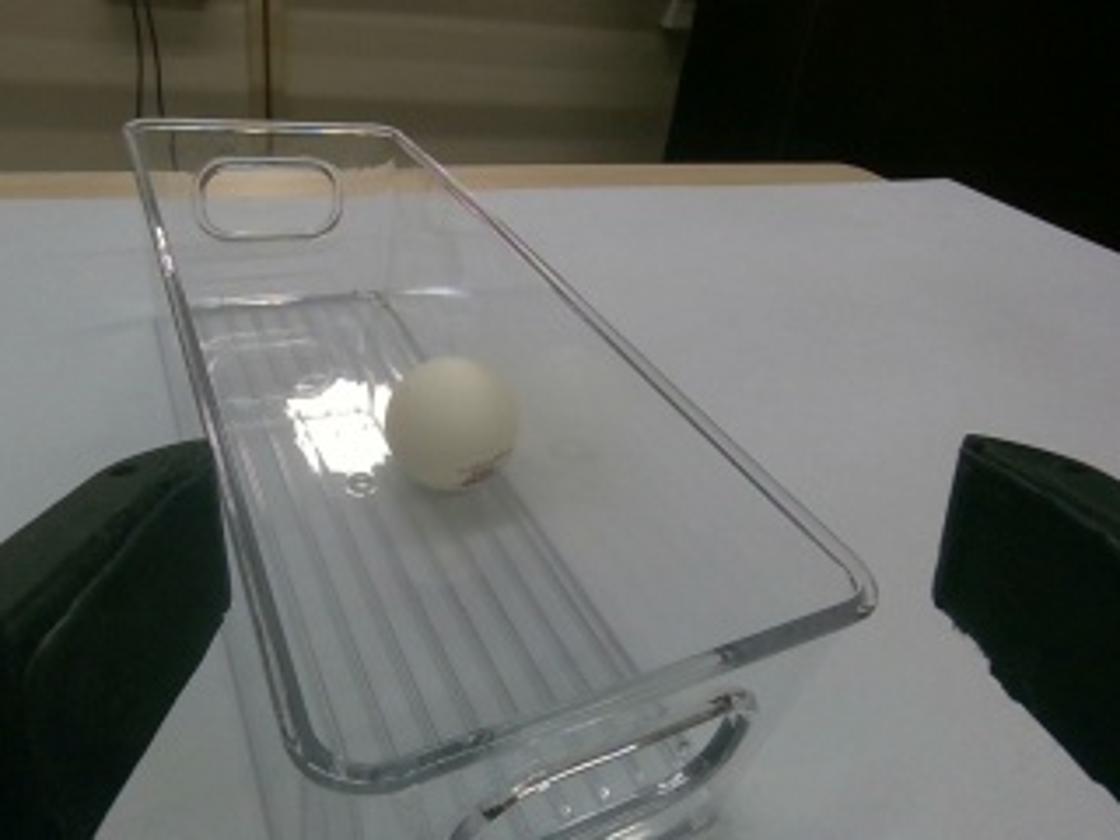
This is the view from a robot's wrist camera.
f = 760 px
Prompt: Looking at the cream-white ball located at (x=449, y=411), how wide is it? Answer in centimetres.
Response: 3.9cm

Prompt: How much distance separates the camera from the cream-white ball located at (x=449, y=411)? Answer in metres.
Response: Roughly 0.222m from the viewpoint.

